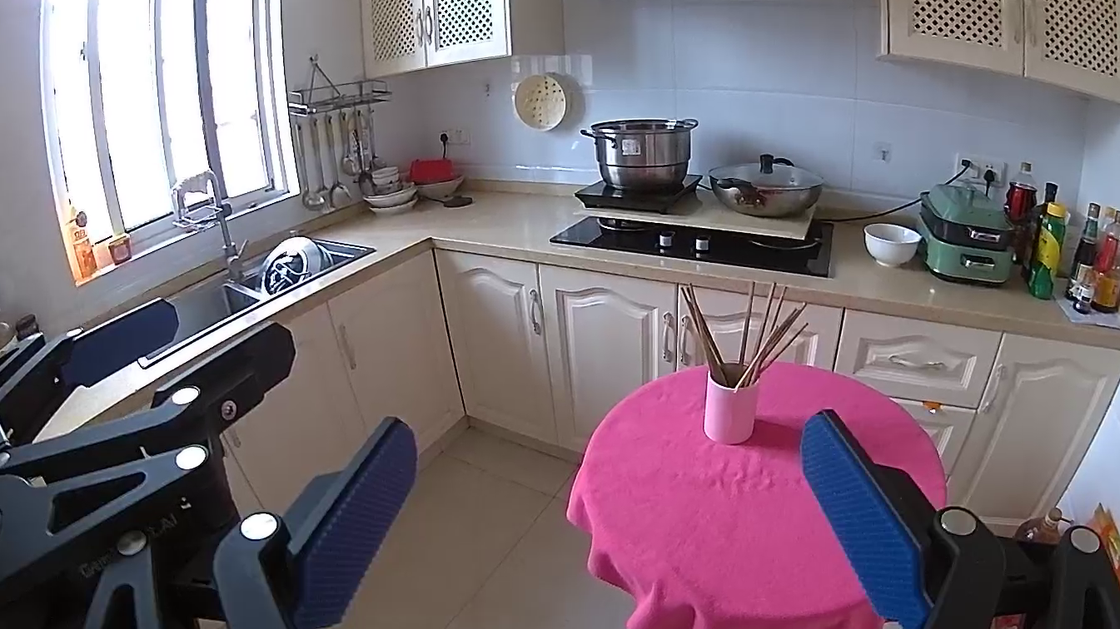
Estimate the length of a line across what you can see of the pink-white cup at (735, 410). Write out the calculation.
True size ~ 7.9 cm
Edge pixels: (704, 408), (756, 413)
Size in the image = sqrt((756 - 704)**2 + (413 - 408)**2) = 52 px
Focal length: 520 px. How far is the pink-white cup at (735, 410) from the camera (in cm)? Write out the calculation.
Distance = focal length * true size / size in the image = 520 * 7.9 / 52 = 79.0 cm
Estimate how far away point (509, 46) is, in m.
1.461
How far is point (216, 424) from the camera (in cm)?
9.2
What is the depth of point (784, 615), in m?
0.461
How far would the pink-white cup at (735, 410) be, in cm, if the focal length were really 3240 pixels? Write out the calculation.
Distance = focal length * true size / size in the image = 3240 * 7.9 / 52 = 492.2 cm
